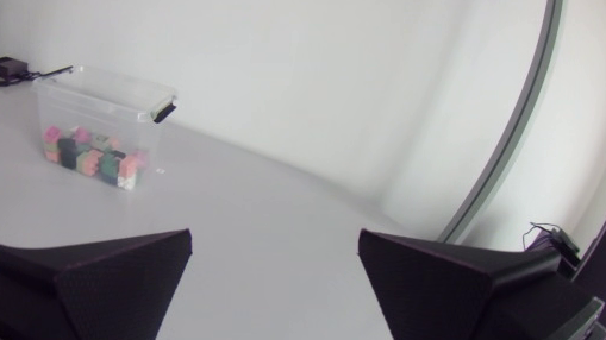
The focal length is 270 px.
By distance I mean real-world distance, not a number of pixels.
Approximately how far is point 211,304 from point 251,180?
37.7cm

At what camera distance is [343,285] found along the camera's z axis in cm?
46.7

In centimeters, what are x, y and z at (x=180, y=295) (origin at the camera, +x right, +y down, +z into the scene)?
(-16.6, 17.6, 31.9)

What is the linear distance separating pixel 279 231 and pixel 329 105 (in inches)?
15.99

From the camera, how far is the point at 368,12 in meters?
0.65

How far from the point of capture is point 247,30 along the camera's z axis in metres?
0.67

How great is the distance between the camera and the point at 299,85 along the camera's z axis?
29.24 inches

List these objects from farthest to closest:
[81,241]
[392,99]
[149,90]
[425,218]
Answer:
[425,218] → [392,99] → [149,90] → [81,241]

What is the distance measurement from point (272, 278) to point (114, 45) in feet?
2.79

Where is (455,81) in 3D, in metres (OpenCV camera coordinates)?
(0.486, -0.274, 0.726)

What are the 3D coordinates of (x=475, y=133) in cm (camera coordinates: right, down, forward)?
(60.2, -12.2, 79.7)

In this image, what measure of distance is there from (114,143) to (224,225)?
0.827ft

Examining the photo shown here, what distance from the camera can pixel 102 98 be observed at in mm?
474

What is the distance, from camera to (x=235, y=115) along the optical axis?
78.0cm

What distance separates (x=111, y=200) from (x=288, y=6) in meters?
0.64

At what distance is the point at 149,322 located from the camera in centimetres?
6.3

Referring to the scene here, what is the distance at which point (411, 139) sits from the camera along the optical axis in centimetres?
81.1

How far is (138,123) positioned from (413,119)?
73.8 cm

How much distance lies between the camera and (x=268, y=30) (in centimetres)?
67.3

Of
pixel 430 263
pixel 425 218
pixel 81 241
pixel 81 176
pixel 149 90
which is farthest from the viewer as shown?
pixel 425 218

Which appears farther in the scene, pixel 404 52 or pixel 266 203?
pixel 404 52

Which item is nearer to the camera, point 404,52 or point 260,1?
point 260,1

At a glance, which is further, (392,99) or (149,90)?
(392,99)
